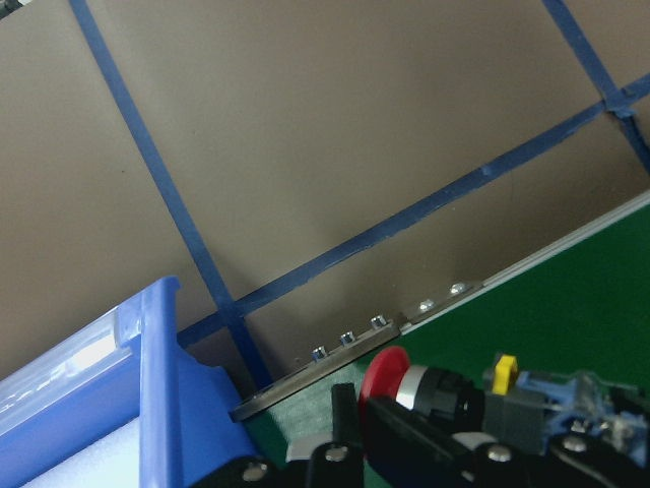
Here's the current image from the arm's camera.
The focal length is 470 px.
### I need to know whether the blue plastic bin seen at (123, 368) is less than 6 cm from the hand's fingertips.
no

